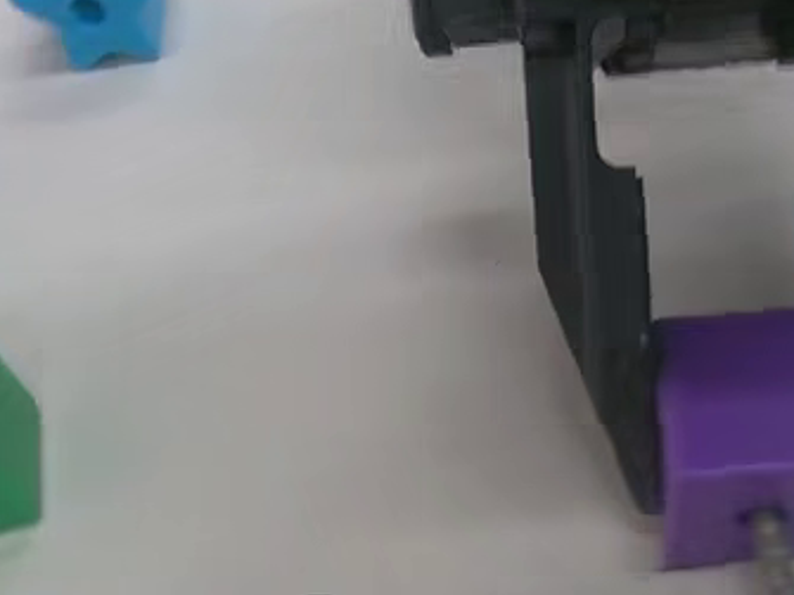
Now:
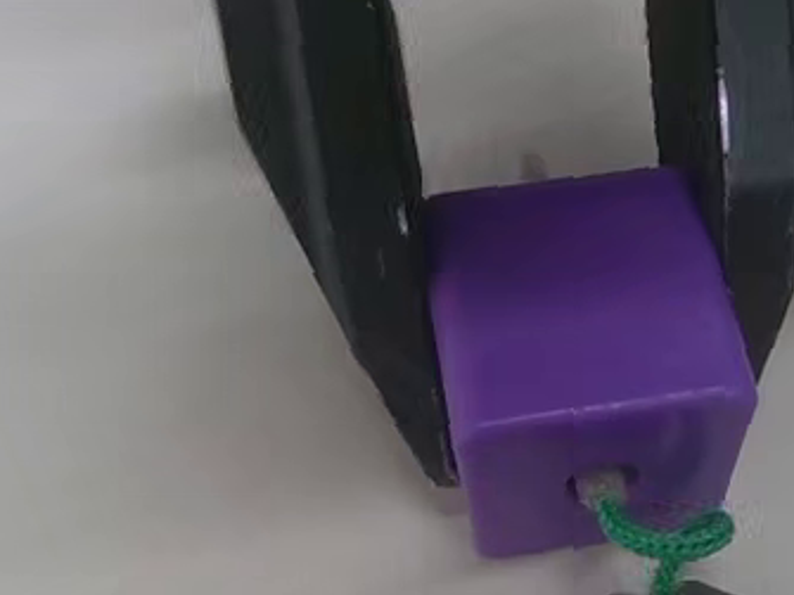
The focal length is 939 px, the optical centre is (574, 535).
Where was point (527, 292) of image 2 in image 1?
[715, 383]
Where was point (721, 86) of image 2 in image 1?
out of view
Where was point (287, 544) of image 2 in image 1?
[523, 539]
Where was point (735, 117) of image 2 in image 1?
out of view
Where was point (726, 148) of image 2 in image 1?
out of view
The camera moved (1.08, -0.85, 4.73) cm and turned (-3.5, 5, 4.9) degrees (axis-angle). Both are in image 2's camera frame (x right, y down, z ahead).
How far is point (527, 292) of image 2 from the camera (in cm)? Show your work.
In image 1: (715, 383)
Lens distortion: small
With the camera's turn undone = (715, 383) rotated by (3.5, -5, -4.9) degrees = (617, 317)
Parallax in x = 617 - 527 = 90 px
Pixels from centre = 617 - 574 = 43 px
Depth = (focal length · move right - pixels from centre · move ahead) / parallax = (939 · 1.08 - 43 · 4.73) / 90 = (1014.12 - 203.39) / 90 = 810.73 / 90 = 9.0 cm
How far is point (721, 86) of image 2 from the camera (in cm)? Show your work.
In image 1: out of view, so can't triangulate
Depth by eye ≈ 8.8 cm
